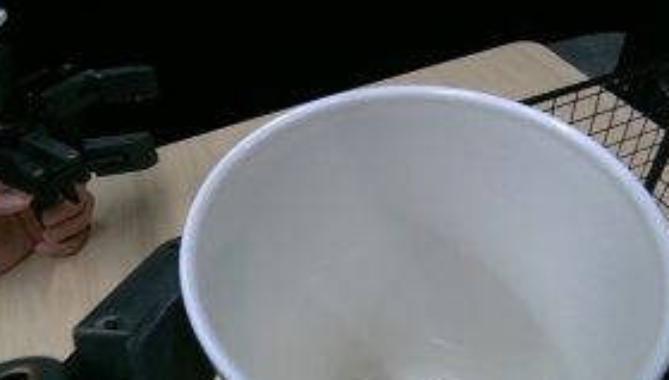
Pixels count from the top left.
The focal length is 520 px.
> From where this photo was taken, how far away is the cup located at (426,295)?
The depth is 4.9 inches.
> Need depth of the surface at (459,101) from the camera.
I'd estimate 3.7 inches.
> Give me the range from the camera to the surface at (424,340).
The camera is 5.2 inches from the surface at (424,340).
> How far off is the cup located at (426,295) from the surface at (424,340)?
It comes to 0.6 inches.
> How far from the camera would you say the surface at (450,338) is?
I'd say 5.0 inches.
> How far is the surface at (158,197) from me, looking through this camera?
I'd estimate 18.3 inches.
> For this image, determine the depth of the surface at (338,149).
The camera is 3.8 inches from the surface at (338,149).
